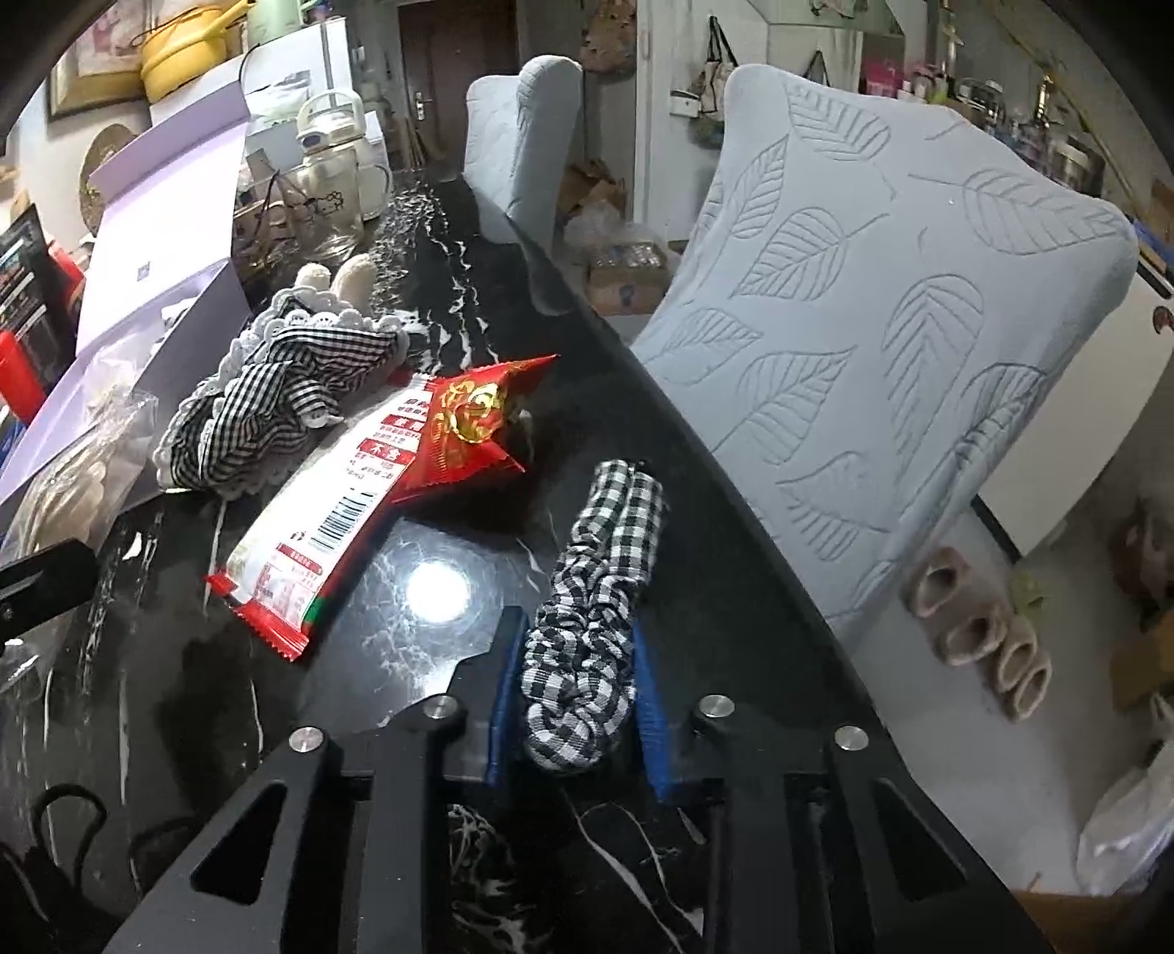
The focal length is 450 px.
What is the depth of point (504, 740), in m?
0.074
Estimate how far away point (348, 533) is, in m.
0.142
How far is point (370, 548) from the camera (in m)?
0.150
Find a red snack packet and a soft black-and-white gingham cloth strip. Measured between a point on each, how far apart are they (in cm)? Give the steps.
Red snack packet: at (434, 435), depth ≈ 14.6 cm
Soft black-and-white gingham cloth strip: at (577, 667), depth ≈ 10.1 cm
Difference in the image plane ≈ 7.8 cm
Depth difference = 14.6 − 10.1 = 4.5 cm
Total distance = √(difference in the image plane² + depth difference²) = √(7.8² + 4.5²) = 9.0 cm
